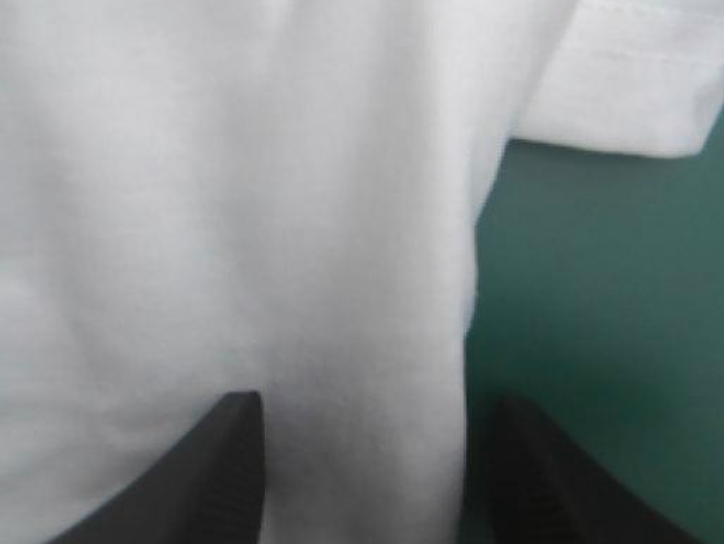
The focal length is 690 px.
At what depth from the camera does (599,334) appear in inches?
4.84

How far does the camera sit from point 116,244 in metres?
0.118

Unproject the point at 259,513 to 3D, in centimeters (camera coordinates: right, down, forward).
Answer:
(-1.7, 4.0, 11.7)

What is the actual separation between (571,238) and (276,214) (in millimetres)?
51

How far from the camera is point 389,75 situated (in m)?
0.110

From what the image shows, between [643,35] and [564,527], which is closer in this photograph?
[564,527]

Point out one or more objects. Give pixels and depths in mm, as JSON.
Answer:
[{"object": "T-shirt", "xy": [204, 210], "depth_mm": 119}]

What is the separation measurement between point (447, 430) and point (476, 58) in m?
0.061

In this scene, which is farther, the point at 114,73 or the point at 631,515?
the point at 114,73

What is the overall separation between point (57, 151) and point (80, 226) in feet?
0.042

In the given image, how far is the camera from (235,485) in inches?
3.99

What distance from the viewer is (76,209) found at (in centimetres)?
11.8

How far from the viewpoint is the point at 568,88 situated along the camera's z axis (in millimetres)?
117

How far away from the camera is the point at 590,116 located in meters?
0.117

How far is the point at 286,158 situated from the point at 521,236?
1.68 inches

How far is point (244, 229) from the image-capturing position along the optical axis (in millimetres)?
120

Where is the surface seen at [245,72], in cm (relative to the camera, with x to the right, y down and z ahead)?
(-1.9, -3.3, 11.6)
